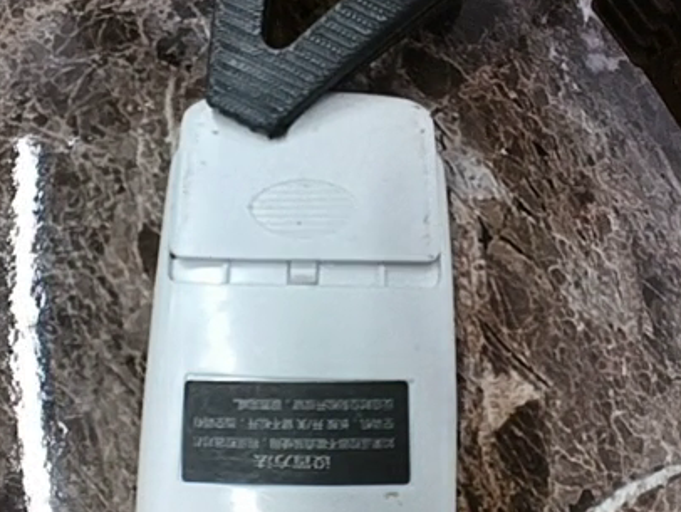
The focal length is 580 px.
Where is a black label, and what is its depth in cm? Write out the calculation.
Pixel: (264, 433)
Opposite edges: (183, 433), (408, 435)
Apparent size = √((408 - 183)² + (435 - 433)²) = 225 px
Actual size ≈ 3.6 cm
Depth = focal length · actual size / apparent size = 580 · 3.6 / 225 = 9.3 cm
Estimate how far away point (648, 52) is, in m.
0.11
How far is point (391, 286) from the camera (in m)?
0.10
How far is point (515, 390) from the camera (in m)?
0.12
